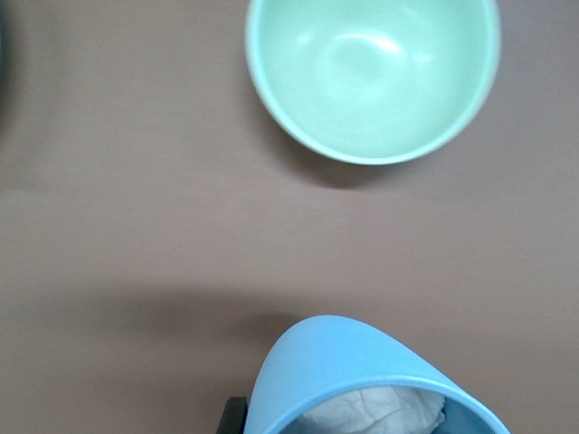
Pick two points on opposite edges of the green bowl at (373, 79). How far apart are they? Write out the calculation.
Actual span: about 13.4 cm
Opposite edges: (252, 80), (493, 80)
Span in pixels = 493 - 252 = 241 px
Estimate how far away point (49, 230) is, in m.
0.272
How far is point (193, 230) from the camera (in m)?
0.279
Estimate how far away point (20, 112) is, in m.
0.266
